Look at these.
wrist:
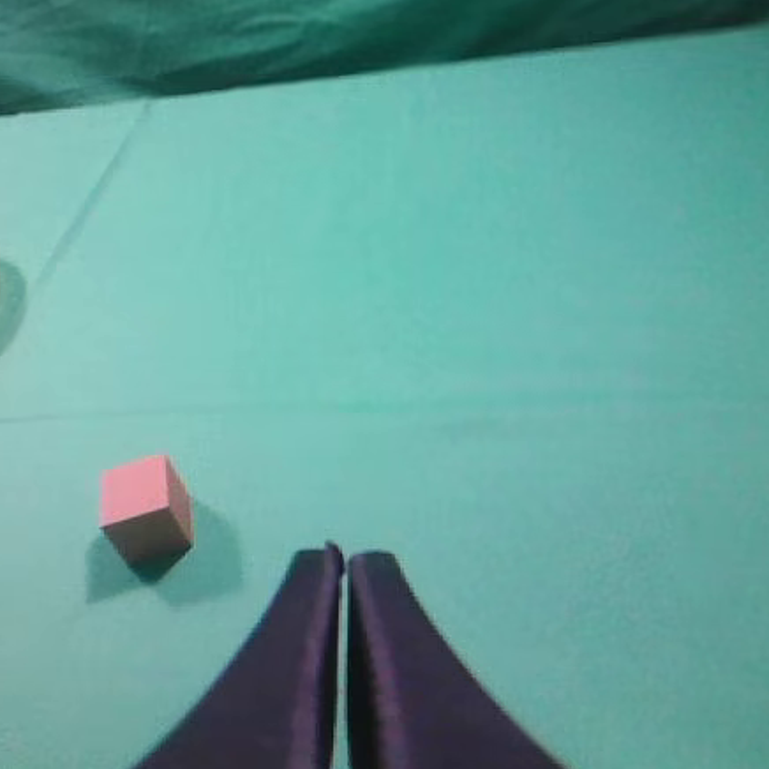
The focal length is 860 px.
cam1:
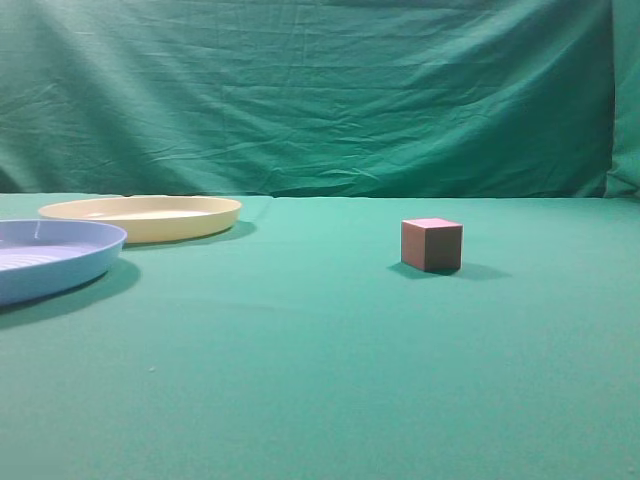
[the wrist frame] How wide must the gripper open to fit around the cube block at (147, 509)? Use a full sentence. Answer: For the cube block at (147, 509), the width is 3.9 cm.
